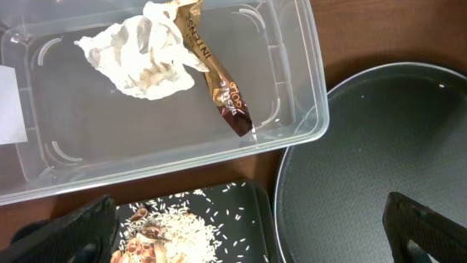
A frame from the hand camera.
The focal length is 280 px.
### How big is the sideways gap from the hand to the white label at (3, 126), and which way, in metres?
Left by 0.247 metres

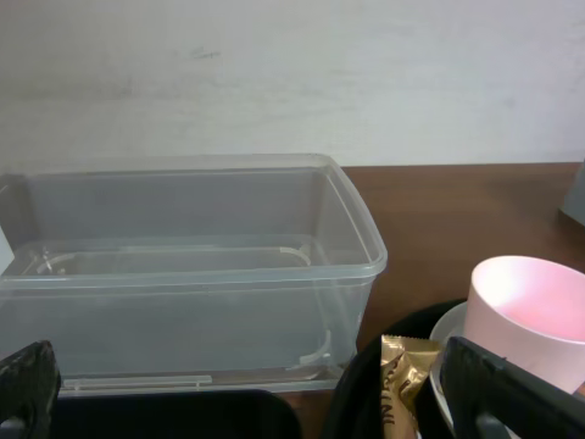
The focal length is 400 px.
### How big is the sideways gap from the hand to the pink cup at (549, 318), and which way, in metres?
Right by 0.192 metres

